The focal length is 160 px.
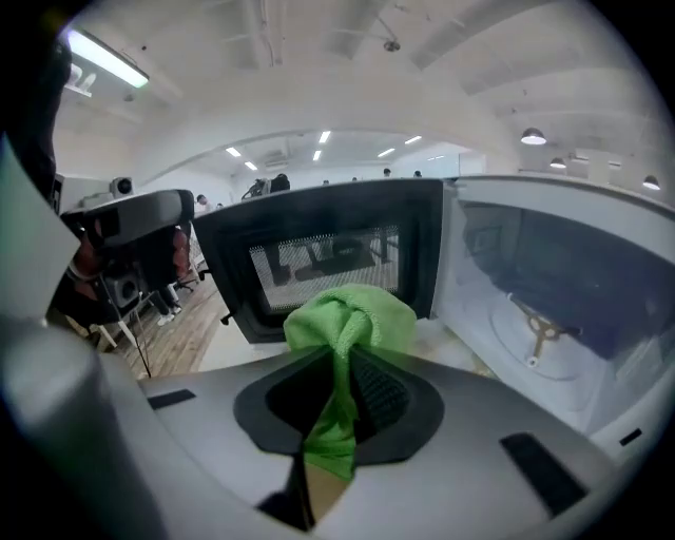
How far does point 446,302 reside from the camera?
235mm

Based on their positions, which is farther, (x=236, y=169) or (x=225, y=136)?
(x=236, y=169)

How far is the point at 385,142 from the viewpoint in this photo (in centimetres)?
320.1

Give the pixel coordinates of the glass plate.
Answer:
(565,372)

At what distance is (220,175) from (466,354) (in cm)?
463.5

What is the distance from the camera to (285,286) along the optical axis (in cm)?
23.5

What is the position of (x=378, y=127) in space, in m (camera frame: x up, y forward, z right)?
(2.273, 2.051, 0.624)

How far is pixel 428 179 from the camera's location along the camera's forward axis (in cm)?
17.1

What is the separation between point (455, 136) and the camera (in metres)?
2.194

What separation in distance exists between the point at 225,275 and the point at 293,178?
13.208ft

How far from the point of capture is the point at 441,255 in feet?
0.700

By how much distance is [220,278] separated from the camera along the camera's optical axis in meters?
0.205

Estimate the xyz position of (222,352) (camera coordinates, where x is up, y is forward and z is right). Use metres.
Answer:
(-0.169, 0.253, -0.233)

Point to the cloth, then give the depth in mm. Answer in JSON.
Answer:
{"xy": [347, 315], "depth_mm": 115}

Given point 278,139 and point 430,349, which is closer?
point 430,349

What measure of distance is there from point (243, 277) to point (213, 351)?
0.199m

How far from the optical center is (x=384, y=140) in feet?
10.411

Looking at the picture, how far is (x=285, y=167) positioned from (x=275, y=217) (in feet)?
13.373

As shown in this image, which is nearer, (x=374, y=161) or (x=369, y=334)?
(x=369, y=334)
